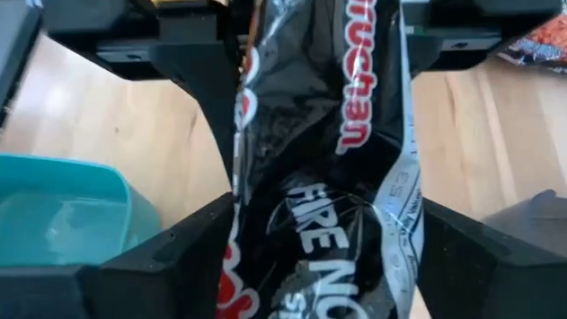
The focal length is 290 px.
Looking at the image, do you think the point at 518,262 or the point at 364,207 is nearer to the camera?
the point at 518,262

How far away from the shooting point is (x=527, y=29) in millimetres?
107

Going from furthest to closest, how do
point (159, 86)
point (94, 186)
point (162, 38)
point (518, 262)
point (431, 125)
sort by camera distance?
point (159, 86), point (431, 125), point (94, 186), point (162, 38), point (518, 262)

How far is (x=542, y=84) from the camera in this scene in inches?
12.64

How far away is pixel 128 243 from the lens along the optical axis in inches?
8.70

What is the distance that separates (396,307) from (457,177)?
265 millimetres

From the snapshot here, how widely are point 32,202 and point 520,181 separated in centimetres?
49.6

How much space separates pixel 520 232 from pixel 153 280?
0.33 metres

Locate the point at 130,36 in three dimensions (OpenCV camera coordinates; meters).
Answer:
(-0.061, -0.049, 0.116)

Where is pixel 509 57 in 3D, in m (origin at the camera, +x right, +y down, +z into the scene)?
(0.245, -0.111, 0.315)

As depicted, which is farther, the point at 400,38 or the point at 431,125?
the point at 431,125

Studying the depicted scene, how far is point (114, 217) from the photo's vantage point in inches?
11.67

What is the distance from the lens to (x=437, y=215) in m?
0.08

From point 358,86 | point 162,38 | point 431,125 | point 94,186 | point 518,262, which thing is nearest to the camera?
point 518,262

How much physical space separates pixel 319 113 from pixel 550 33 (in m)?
0.36

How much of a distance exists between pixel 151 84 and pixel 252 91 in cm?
32.0

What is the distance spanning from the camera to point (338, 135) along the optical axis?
79mm

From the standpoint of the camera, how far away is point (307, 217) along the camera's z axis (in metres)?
0.08

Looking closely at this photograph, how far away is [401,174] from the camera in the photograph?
0.08 metres

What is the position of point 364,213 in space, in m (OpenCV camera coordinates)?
(0.021, 0.014, 0.077)

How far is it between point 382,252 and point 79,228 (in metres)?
0.32

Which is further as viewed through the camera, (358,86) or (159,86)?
(159,86)

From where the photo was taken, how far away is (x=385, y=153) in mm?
80
